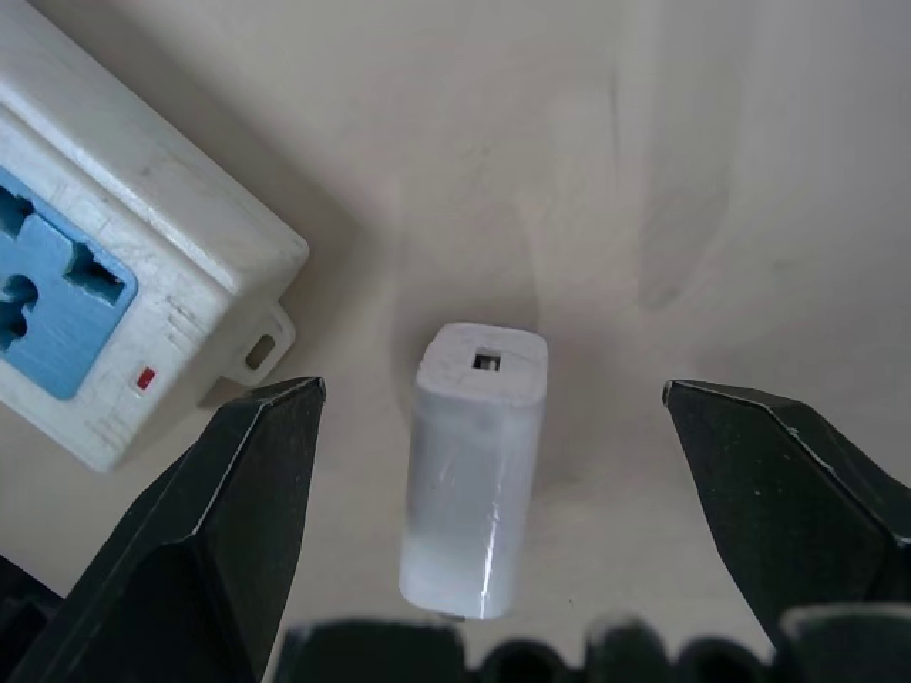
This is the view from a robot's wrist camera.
Measured along its longest side, the white charger @ (473,471) is about 5.3 cm.
A gripper closing on the white charger @ (473,471) needs an opening of about 2.1 cm.
